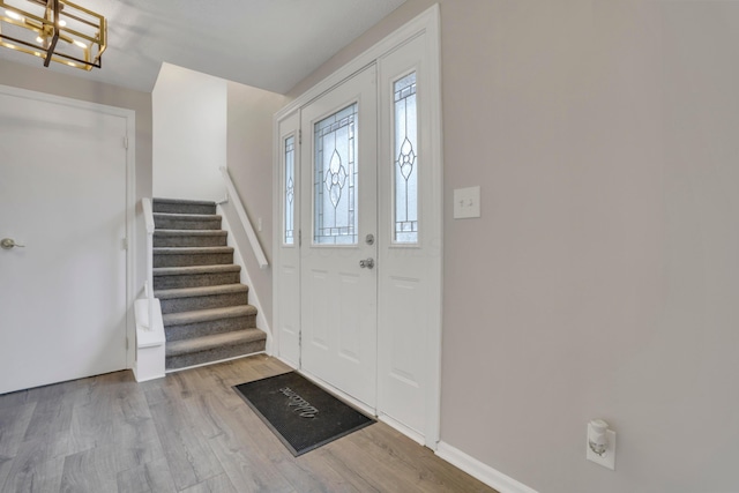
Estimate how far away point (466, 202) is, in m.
1.495
